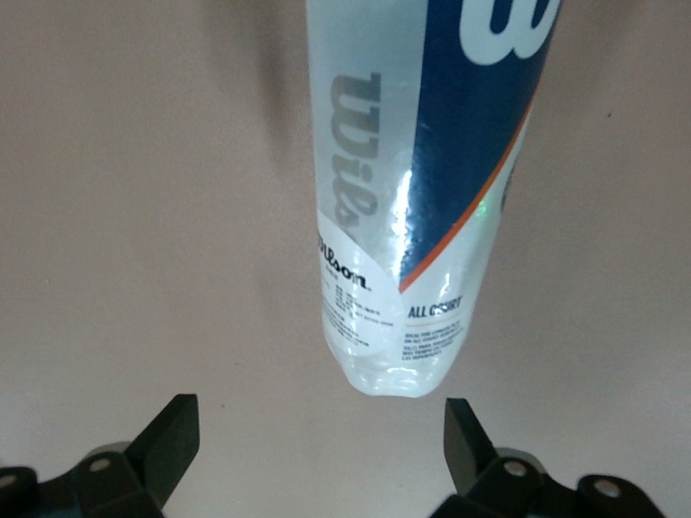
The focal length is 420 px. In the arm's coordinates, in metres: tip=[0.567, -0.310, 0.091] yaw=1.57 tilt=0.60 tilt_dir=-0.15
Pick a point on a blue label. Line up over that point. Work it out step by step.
Blue label: at (481, 70)
Spot straight below the gripper: (334, 343)
Gap right in the picture ≈ 0.043 m
Gap up in the picture ≈ 0.122 m
Picture right, in the arm's axes = (cos(yaw), sin(yaw)) = (cos(1.57), sin(1.57)) = (0.001, 1.000)
Picture up, in the arm's axes = (-sin(yaw), cos(yaw)) = (-1.000, 0.001)
Move = gap right × picture right + gap up × picture up = 0.043 × (0.001, 1.000) + 0.122 × (-1.000, 0.001) = (-0.122, 0.043) m
Target = tip + move = (0.567, -0.310) + (-0.122, 0.043) = (0.445, -0.267) m
Distance to move = √((-0.122)² + 0.043²) = 0.129 m
Lined up to begin with (within 0.02 m)? 0.129 ≥ 0.02, so no
